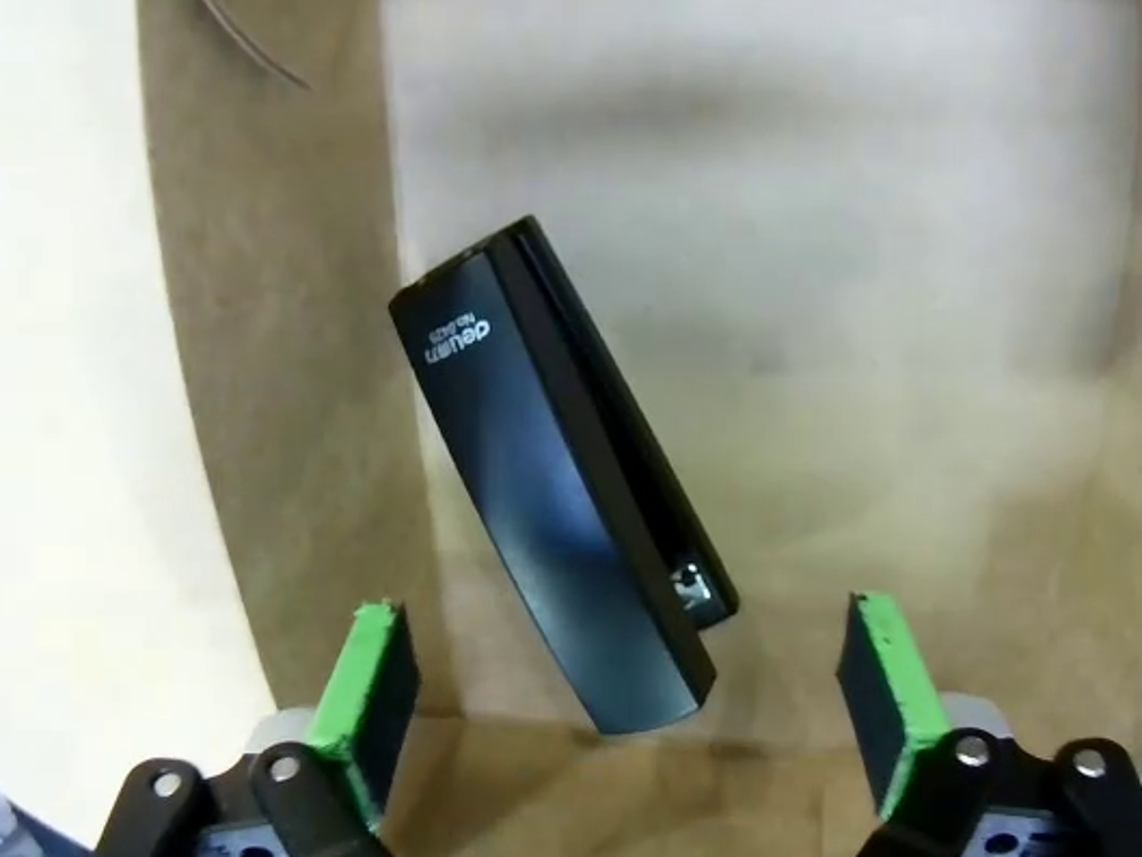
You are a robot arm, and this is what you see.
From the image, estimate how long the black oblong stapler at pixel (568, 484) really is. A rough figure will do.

5 inches

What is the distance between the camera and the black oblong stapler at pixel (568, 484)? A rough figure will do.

7 inches

